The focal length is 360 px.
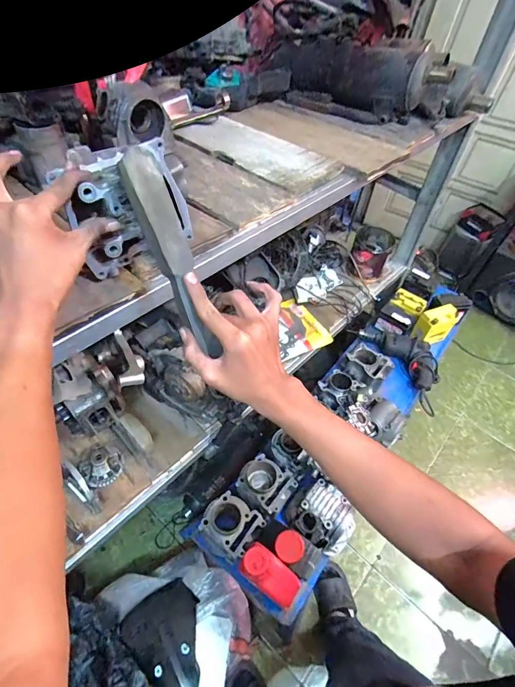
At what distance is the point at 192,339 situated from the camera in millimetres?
378

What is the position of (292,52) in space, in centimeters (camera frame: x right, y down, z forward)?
(8.5, -71.3, 89.3)

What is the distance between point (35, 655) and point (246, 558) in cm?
46.9

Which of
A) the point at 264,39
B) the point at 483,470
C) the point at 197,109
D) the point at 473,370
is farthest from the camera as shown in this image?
the point at 473,370

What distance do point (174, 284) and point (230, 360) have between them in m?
0.097

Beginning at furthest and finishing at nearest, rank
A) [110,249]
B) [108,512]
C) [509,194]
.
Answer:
[509,194], [108,512], [110,249]

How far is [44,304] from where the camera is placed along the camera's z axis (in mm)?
319

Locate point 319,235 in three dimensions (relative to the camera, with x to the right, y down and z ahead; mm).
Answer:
(229, -398, 1345)

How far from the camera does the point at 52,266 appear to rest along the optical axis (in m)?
0.324

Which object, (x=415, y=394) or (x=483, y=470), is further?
(x=483, y=470)

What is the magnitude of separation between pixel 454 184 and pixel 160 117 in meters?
1.771

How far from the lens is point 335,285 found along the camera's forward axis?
129.1 cm

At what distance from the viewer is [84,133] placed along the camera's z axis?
683mm

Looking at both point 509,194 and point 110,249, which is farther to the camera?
point 509,194

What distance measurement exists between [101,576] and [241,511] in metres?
0.673

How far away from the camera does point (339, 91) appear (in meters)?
0.892

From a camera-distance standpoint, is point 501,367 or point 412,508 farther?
point 501,367

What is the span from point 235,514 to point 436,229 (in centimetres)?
204.3

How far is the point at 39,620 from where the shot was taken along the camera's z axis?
214 mm

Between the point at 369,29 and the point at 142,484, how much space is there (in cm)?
120.0

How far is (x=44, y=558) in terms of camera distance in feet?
0.777

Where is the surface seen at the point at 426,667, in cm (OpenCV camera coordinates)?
(49.0, 94.1, 105.7)

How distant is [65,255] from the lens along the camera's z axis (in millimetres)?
333
